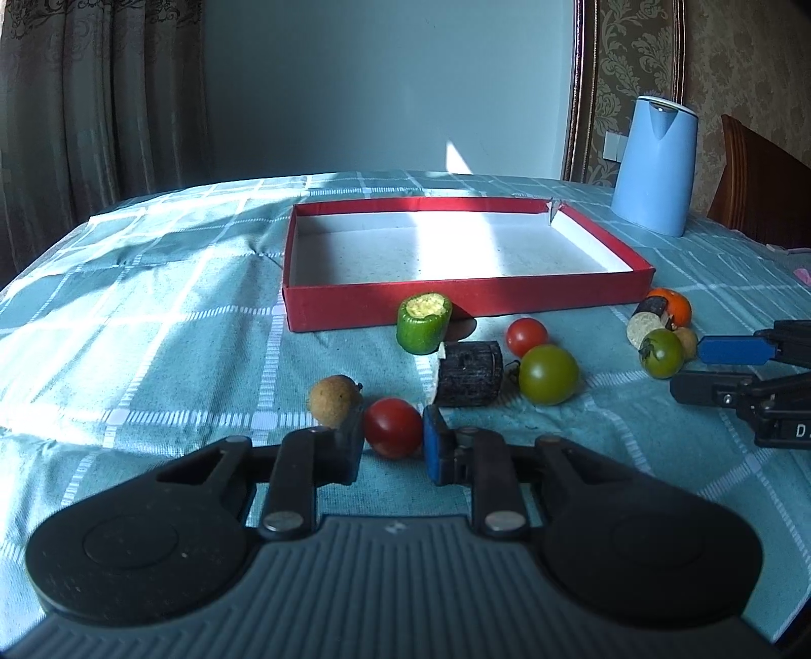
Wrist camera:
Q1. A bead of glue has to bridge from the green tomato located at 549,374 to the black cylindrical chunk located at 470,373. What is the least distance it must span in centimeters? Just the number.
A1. 1.5

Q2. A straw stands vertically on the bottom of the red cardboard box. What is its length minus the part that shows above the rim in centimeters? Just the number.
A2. 3.2

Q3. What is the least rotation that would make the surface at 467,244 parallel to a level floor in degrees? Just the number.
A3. 2

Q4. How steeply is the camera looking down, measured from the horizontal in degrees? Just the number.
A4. 35

